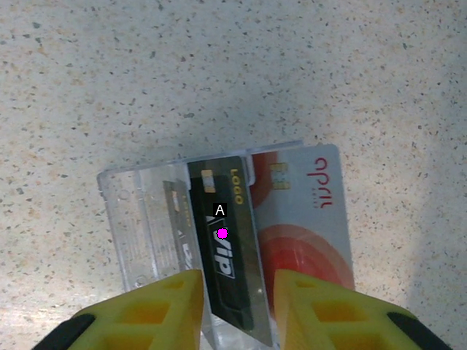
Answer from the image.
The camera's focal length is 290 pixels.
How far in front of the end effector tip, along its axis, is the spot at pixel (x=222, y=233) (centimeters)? 4.1 cm
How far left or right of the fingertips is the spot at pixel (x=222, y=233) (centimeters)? left by 0.7 cm
